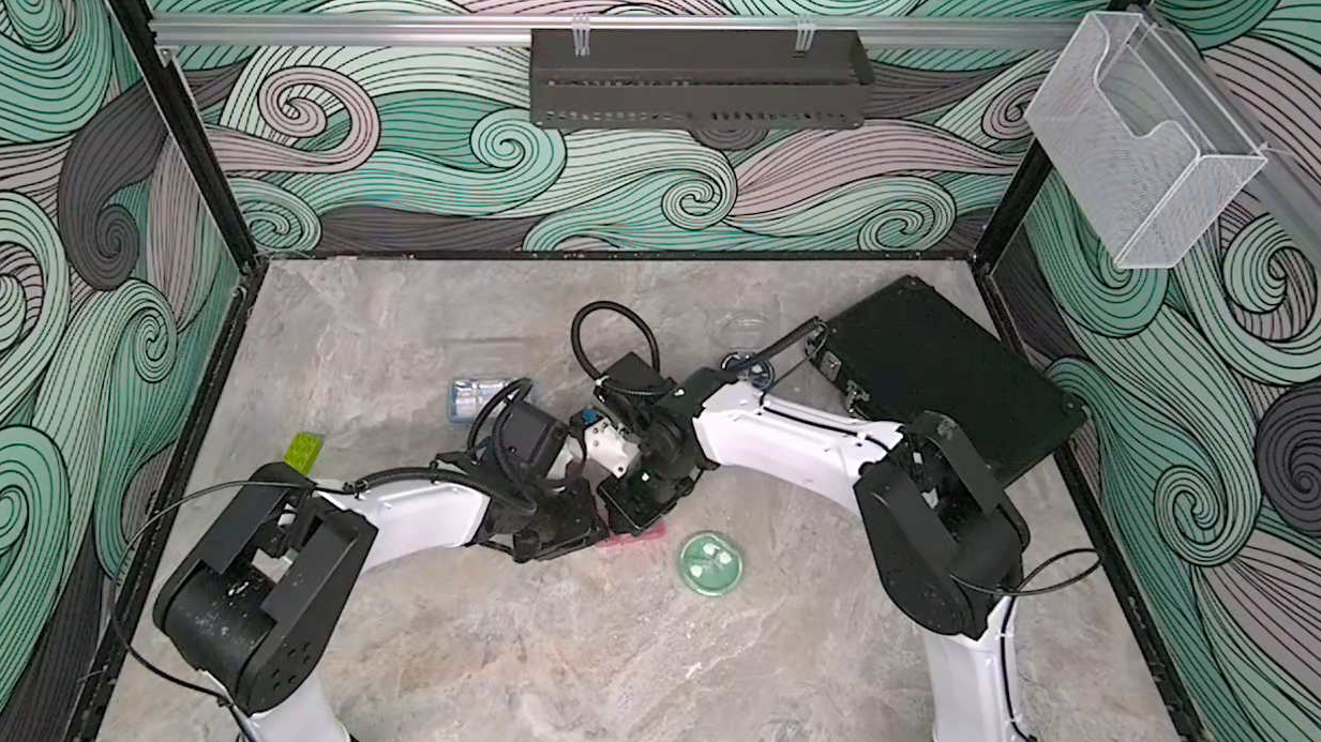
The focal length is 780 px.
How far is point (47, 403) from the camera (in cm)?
82.8
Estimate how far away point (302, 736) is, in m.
0.58
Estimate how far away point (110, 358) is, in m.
0.94
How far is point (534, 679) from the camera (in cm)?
83.1
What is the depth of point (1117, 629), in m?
0.87
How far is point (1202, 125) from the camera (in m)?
0.81
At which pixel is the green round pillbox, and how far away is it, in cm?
(711, 564), 89.9 cm
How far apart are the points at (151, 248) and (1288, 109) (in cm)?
128.3
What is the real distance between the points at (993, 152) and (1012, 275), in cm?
20.8
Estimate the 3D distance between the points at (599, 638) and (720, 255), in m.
0.64
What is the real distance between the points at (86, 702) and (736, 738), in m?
0.71
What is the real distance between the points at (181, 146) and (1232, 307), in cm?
129.2
